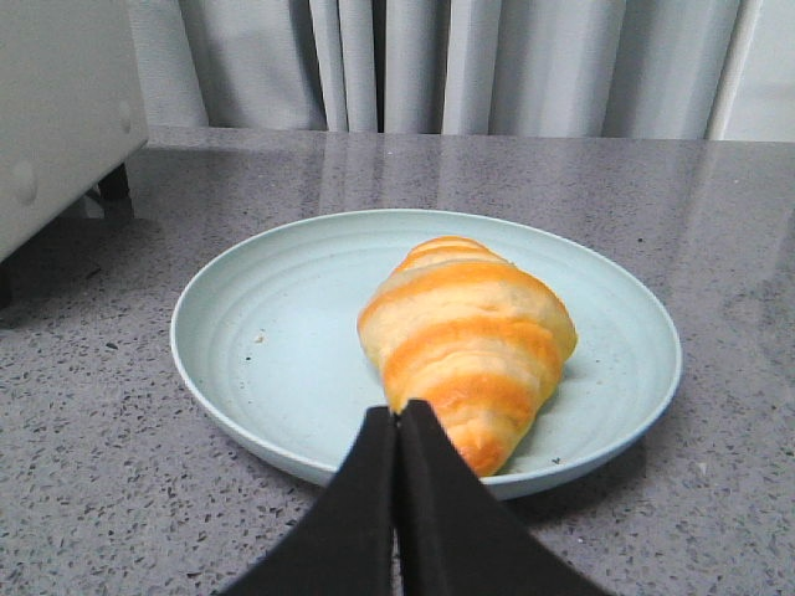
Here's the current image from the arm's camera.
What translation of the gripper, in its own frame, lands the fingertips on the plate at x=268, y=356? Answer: Left 5.5 centimetres, down 4.8 centimetres, forward 13.3 centimetres.
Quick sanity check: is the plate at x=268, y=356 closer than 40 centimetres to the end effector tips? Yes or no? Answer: Yes.
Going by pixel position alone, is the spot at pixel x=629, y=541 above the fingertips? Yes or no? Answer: No.
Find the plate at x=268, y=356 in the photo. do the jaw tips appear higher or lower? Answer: Lower.
